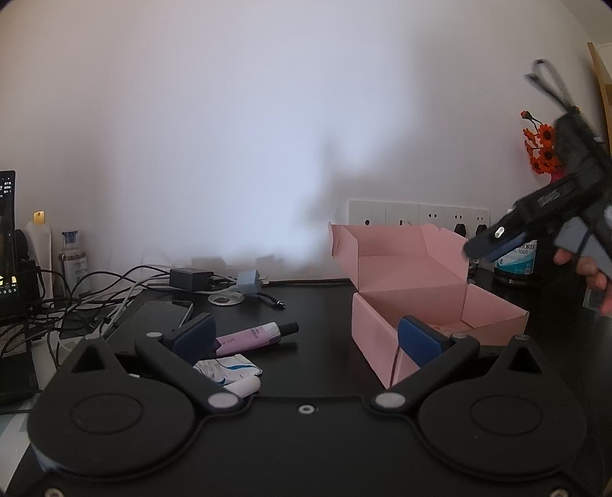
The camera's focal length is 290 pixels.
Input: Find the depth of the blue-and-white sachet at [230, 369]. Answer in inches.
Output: 9.8 in
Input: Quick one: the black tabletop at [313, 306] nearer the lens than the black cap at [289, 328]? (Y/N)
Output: N
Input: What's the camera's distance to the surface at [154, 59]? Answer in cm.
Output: 43.6 cm
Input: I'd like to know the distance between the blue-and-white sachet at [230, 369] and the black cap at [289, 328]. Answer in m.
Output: 0.091 m
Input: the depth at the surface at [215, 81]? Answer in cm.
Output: 47.9 cm
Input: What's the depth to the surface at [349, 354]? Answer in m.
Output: 0.294 m
